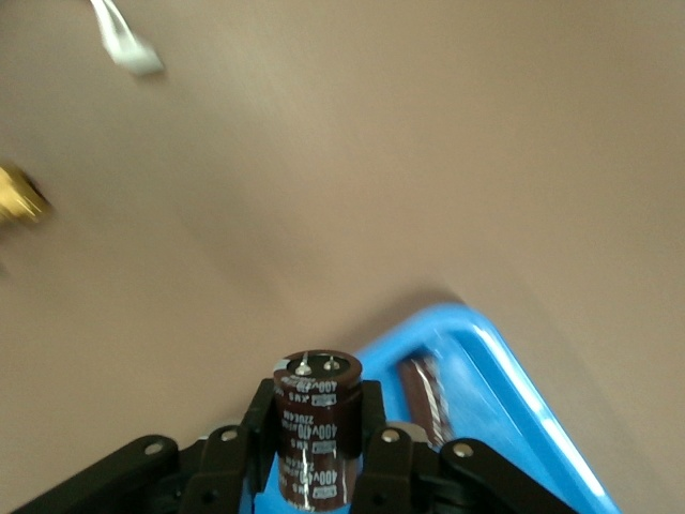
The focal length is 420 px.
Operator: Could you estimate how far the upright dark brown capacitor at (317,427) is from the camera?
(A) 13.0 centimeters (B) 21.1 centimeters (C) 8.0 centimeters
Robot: (A)
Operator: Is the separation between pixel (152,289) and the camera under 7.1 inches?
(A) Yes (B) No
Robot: (B)
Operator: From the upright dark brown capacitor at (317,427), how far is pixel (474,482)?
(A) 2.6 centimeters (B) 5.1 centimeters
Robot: (B)
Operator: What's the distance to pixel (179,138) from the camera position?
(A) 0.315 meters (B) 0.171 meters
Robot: (A)
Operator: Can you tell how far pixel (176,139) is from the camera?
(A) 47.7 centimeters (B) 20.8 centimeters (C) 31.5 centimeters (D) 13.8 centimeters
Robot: (C)
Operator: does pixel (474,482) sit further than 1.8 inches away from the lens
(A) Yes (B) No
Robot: (A)
